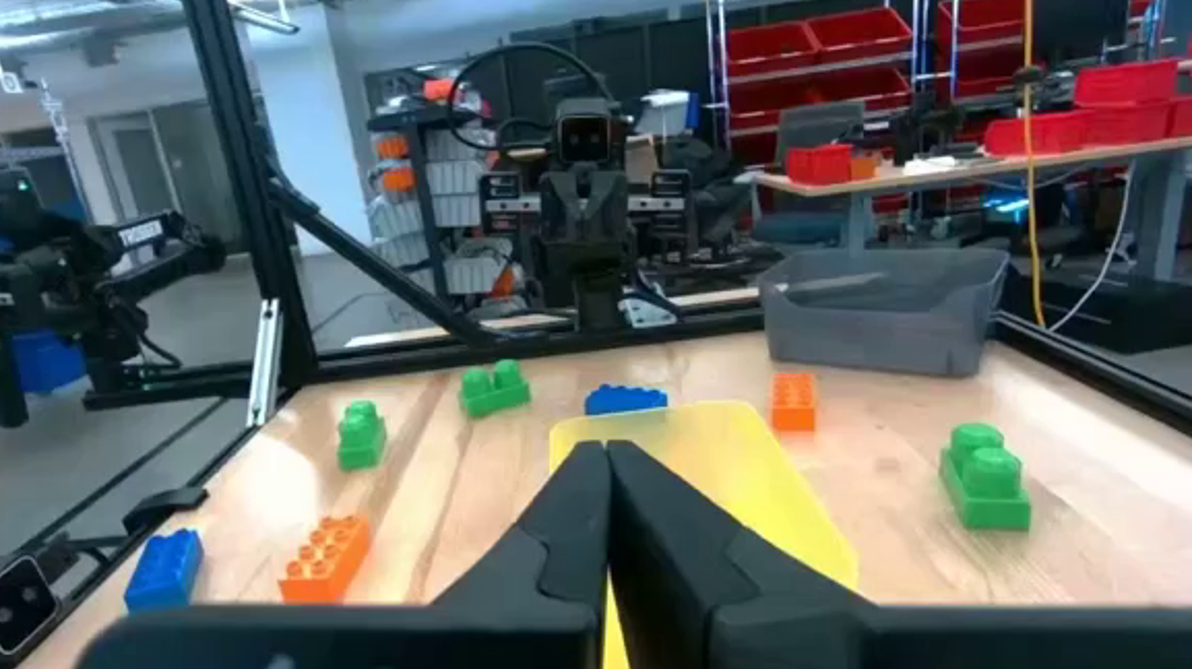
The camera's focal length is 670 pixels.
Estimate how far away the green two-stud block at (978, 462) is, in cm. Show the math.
Actual size: about 6.3 cm
Endpoints: (969, 423), (995, 527)
Size in the image = sqrt((995 - 969)^2 + (527 - 423)^2) = 107 px
Depth = focal length * actual size / size in the image = 670 * 6.3 / 107 = 39.4 cm
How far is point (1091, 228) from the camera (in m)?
3.050
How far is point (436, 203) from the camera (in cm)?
264.4
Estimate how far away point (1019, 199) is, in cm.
304.8
